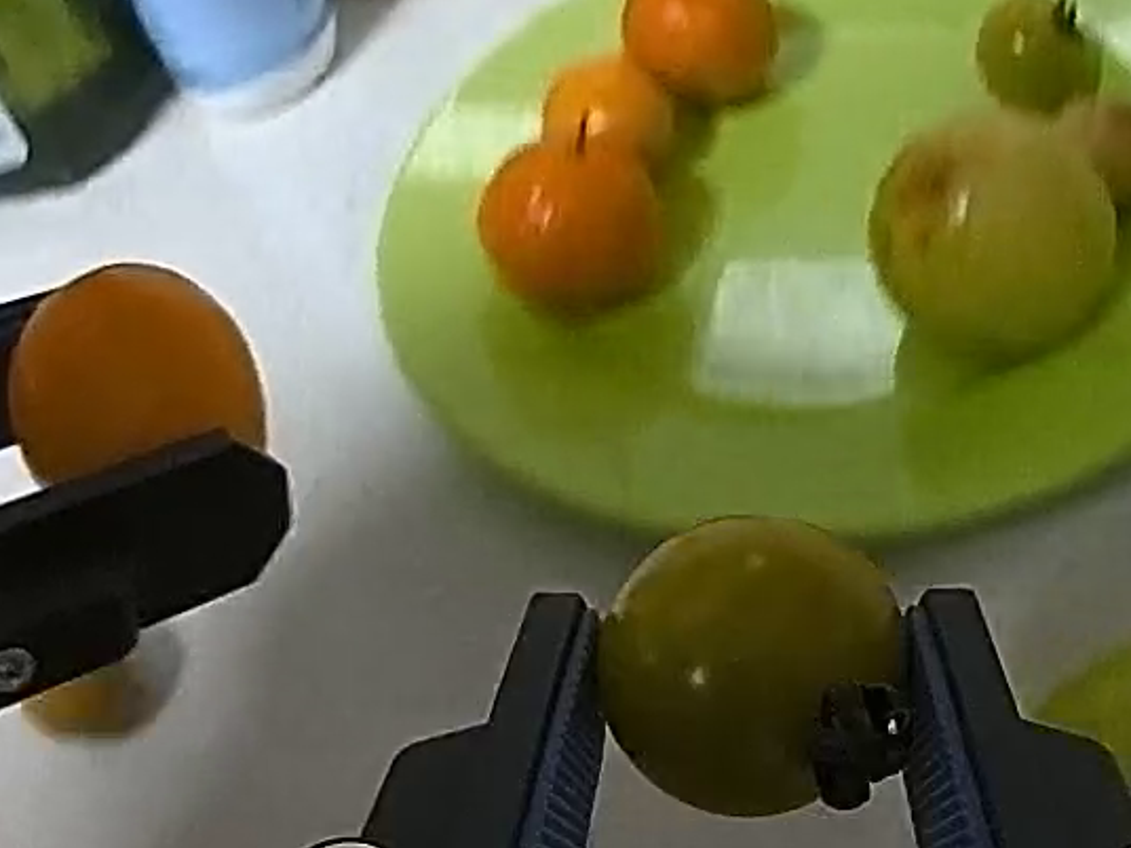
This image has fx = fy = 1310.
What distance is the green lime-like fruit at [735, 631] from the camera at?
~107 mm.
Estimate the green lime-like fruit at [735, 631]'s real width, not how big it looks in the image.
~21 mm.
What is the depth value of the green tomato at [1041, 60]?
~305 mm.
